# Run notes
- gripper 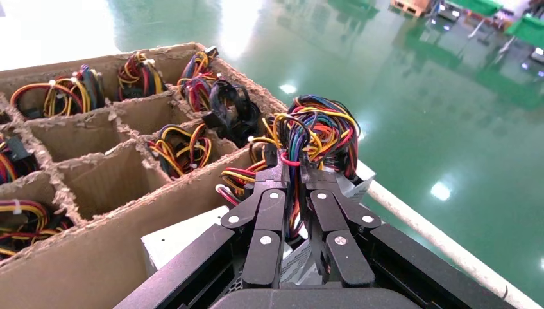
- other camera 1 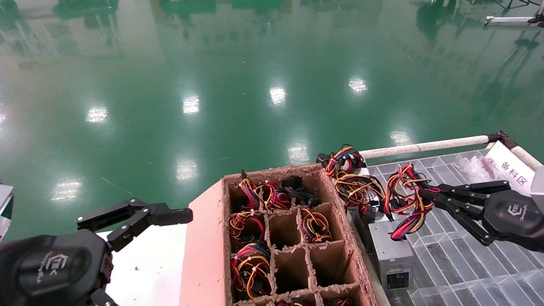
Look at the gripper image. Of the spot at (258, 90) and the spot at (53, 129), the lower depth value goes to the spot at (53, 129).
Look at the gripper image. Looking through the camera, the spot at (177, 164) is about 344 mm away.
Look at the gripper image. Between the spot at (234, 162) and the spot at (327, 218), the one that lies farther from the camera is the spot at (234, 162).
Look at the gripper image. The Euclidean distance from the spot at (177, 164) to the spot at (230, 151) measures 68 mm.
